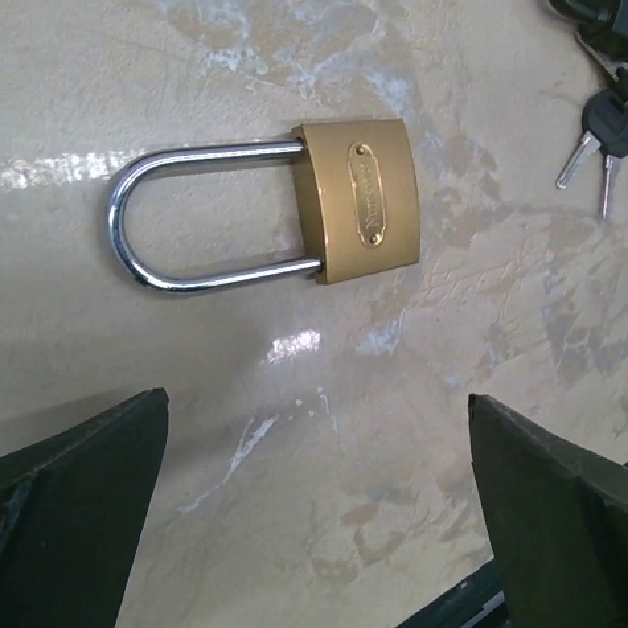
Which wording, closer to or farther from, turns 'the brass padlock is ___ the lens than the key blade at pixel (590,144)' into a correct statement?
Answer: Closer to
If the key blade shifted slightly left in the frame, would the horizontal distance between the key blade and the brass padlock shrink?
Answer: Yes
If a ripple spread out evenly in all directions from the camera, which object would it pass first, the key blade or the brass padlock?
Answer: The brass padlock
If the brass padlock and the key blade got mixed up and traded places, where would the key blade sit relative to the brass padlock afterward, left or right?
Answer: Left
